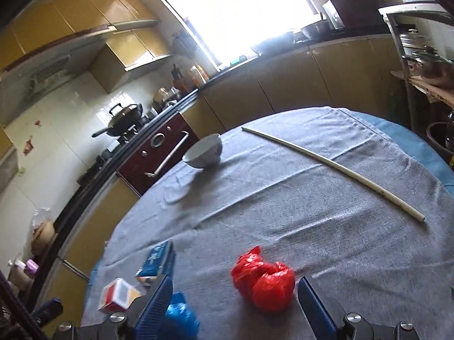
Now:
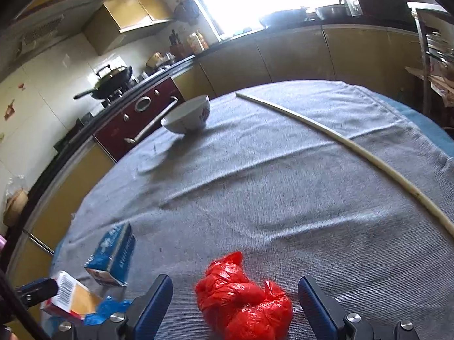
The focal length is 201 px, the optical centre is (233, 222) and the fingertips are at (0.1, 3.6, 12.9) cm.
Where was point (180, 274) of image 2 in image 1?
[215, 272]
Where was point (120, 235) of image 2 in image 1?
[165, 249]
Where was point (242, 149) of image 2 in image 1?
[253, 178]
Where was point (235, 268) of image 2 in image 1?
[256, 256]
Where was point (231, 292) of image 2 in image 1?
[254, 266]
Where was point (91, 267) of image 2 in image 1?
[143, 275]
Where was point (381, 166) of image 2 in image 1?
[355, 176]
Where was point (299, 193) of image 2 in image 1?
[296, 206]
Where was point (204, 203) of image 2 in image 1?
[228, 221]
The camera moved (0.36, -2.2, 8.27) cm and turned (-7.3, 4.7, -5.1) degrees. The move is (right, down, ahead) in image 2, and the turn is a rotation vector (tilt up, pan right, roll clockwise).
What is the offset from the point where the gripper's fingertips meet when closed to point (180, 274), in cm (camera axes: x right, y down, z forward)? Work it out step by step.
In image 1: (215, 272)
Lens distortion: small
Without the rotation = (215, 272) rotated by (7.3, -4.7, 5.1) degrees = (196, 243)
Parallax in y = 243 - 274 = -31 px
Pixels from centre = 243 - 222 = 21 px
Depth = (focal length * move down - pixels from centre * move ahead) / parallax = (201 * (-2.2) - 21 * 8.27) / (-31) = (-442.2 - 173.67) / (-31) = -615.87 / (-31) = 19.9 cm
Right of the camera: about -5.5 cm
Down from the camera: about 5.4 cm
From the fingertips = (right, down, depth) - fingertips = (-5.5, 5.4, 19.9) - (0.1, 3.6, 12.9) = (-5.6, 1.8, 7.0) cm
Would closing now pinch that exact spot? no
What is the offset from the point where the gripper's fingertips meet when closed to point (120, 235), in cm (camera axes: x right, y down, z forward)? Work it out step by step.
In image 1: (165, 249)
Lens distortion: too large to triangulate
Estimated depth: about 22.0 cm
Right of the camera: about -14.0 cm
Down from the camera: about 1.6 cm
From the fingertips = (right, down, depth) - fingertips = (-14.0, 1.6, 22.0) - (0.1, 3.6, 12.9) = (-14.1, -2.0, 9.1) cm
Would closing now pinch that exact spot? no
